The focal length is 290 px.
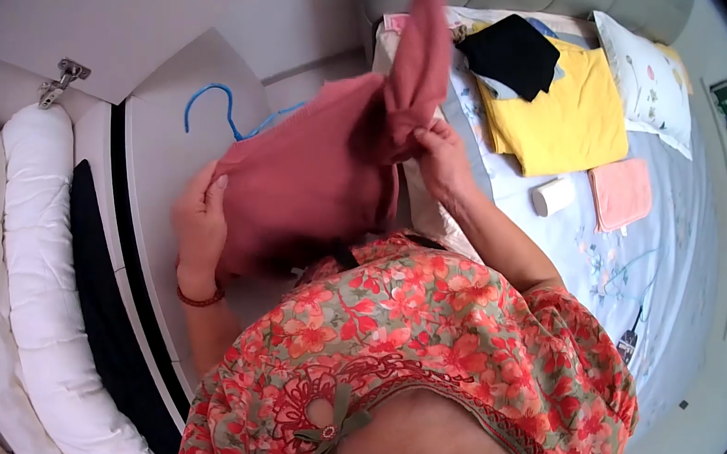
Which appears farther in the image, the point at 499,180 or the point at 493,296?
the point at 499,180

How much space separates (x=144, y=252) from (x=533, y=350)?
487 mm

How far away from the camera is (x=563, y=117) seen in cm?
58.8

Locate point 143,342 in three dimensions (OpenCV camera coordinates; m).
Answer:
(-0.307, 0.160, 0.290)

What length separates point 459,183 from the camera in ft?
1.09

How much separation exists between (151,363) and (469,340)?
0.40 metres

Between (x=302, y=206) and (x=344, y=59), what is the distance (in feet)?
2.63

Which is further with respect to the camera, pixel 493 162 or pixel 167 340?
pixel 493 162

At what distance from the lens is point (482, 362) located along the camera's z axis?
0.17 metres

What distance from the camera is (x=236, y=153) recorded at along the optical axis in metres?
0.28

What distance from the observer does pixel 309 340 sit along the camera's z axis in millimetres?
224

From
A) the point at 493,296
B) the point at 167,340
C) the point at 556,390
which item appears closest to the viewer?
the point at 556,390

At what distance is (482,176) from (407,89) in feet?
1.18

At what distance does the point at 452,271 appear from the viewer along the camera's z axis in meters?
0.23

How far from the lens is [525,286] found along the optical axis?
331 mm

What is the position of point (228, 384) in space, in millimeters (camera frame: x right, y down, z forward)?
(-107, 126, 187)

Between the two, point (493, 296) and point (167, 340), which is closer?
point (493, 296)

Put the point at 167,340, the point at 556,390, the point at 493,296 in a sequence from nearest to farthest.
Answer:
1. the point at 556,390
2. the point at 493,296
3. the point at 167,340

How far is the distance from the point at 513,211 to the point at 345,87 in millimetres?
506

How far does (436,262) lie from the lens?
235mm

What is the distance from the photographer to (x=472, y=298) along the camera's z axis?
20.9 centimetres

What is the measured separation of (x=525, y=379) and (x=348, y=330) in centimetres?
14.6

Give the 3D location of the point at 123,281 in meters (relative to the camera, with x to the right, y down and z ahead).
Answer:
(-0.333, 0.073, 0.291)
